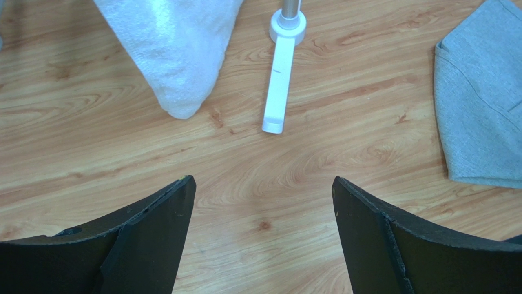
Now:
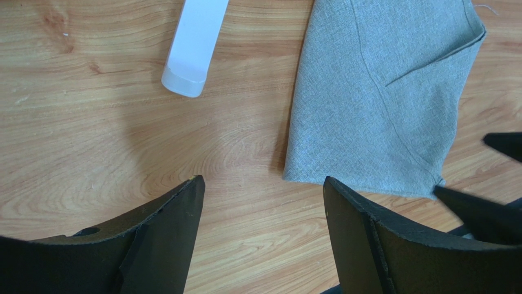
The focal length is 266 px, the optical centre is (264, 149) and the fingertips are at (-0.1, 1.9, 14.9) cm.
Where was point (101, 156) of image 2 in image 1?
[235, 174]
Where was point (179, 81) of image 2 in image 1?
[270, 126]
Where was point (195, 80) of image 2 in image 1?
[277, 123]
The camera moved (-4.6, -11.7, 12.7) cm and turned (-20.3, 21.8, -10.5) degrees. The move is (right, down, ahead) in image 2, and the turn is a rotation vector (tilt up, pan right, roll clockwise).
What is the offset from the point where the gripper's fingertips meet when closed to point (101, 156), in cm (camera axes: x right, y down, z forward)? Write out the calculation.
Same point in image 1: (235, 174)
Lens distortion: small
With the camera's turn undone = (235, 174) rotated by (20.3, -21.8, 10.5) degrees = (123, 57)
Disparity in y = 57 − 156 = -99 px
Pixels from centre = 57 − 149 = -92 px
Depth = (focal length × move down − pixels from centre × move ahead) / disparity = (266 × (-11.7) − (-92) × 12.7) / (-99) = (-3112.2 − (-1168.4)) / (-99) = -1943.8 / (-99) = 19.6 cm
Right of the camera ≈ -12.2 cm
Down from the camera ≈ 0.5 cm
From the fingertips = (right, down, depth) − fingertips = (-12.2, 0.5, 19.6) − (-0.1, 1.9, 14.9) = (-12.1, -1.4, 4.7) cm
Between the fingers? no
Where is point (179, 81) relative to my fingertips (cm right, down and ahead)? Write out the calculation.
Same point in image 1: (270, 126)
Lens distortion: small
With the camera's turn undone = (270, 126) rotated by (20.3, -21.8, 10.5) degrees = (174, 9)
Disparity in y = 9 − 81 = -72 px
Pixels from centre = 9 − 149 = -140 px
Depth = (focal length × move down − pixels from centre × move ahead) / disparity = (266 × (-11.7) − (-140) × 12.7) / (-72) = (-3112.2 − (-1778)) / (-72) = -1334.2 / (-72) = 18.5 cm
Right of the camera = (x − centre x) × depth / focal length = (179 − 264) × 18.5 / 266 = -5.9 cm
Down from the camera = (y − centre y) × depth / focal length = (81 − 149) × 18.5 / 266 = -4.7 cm
From the fingertips = (right, down, depth) − fingertips = (-5.9, -4.7, 18.5) − (-0.1, 1.9, 14.9) = (-5.8, -6.6, 3.6) cm
Between the fingers? no
